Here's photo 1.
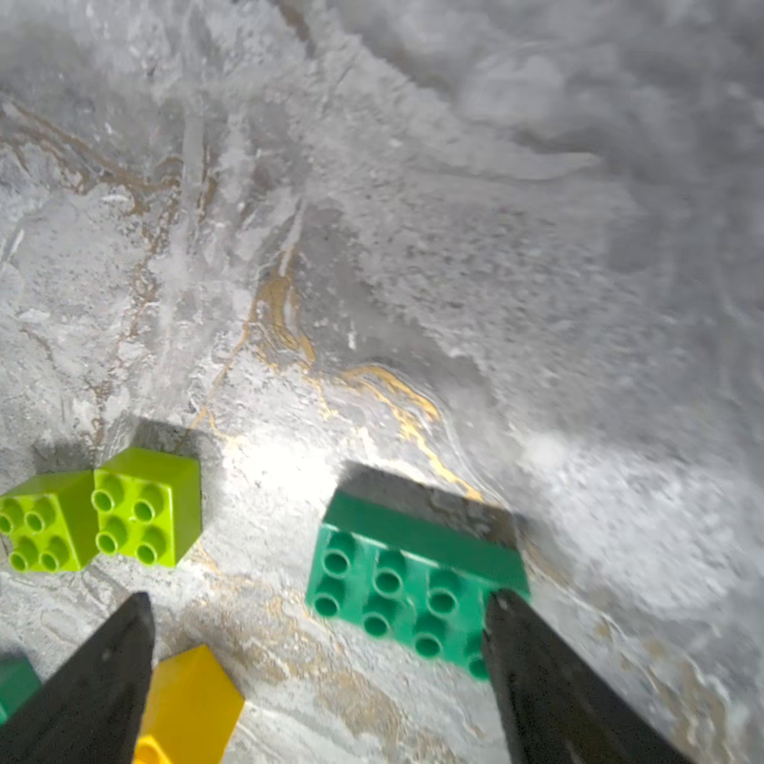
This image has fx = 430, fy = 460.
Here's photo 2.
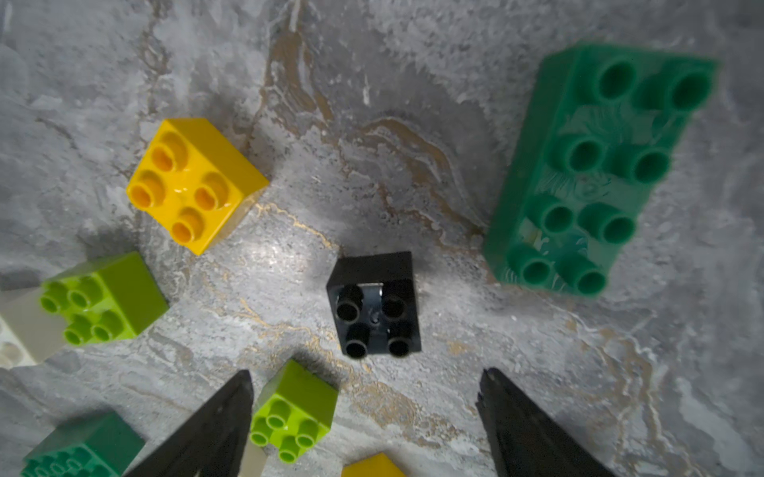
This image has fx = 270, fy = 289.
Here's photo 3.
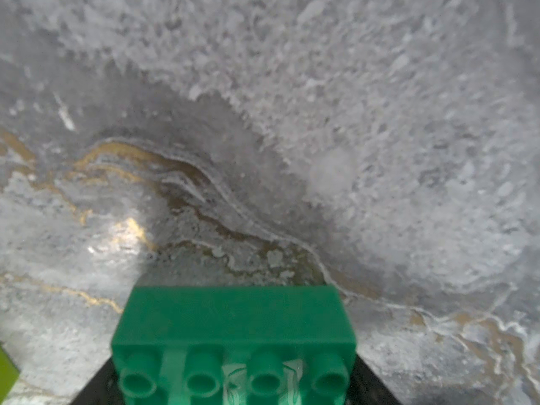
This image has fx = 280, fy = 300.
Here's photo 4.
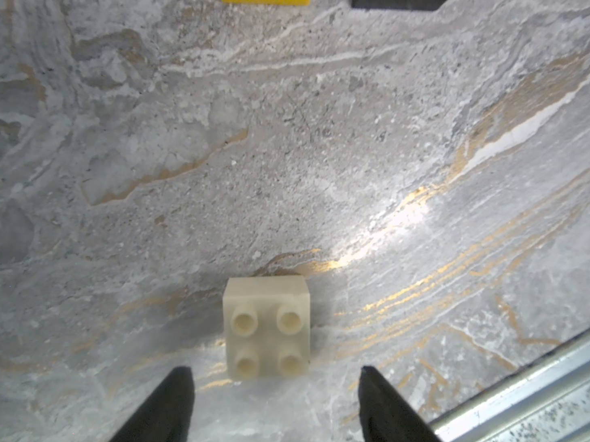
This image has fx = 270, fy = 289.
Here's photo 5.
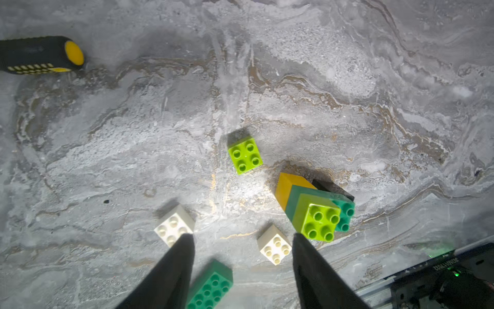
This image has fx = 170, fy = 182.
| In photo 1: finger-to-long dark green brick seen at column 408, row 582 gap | 42 millimeters. |
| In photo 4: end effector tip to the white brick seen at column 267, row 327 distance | 18 millimeters. |
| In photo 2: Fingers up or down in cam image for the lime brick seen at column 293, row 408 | Down. |
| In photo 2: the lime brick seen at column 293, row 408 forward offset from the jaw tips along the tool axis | 13 millimeters. |
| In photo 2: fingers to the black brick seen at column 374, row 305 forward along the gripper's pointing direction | 13 millimeters. |
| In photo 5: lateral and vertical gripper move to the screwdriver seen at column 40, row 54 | 174 millimeters left, 88 millimeters up. |
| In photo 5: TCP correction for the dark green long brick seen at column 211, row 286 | 41 millimeters left, 157 millimeters down. |
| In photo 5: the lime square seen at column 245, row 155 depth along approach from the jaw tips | 107 millimeters. |
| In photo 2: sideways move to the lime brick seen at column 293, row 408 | 36 millimeters left. |
